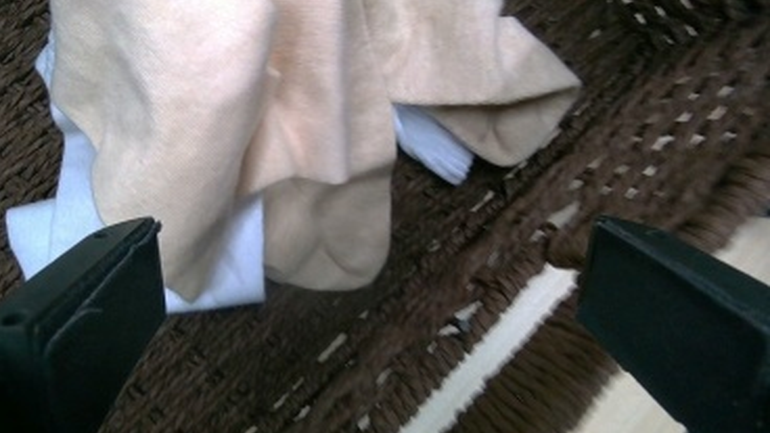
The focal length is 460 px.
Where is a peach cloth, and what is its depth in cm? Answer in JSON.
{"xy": [239, 59], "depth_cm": 11.9}
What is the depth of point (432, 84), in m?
0.187
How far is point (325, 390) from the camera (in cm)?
18.1
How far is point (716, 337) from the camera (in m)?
0.063
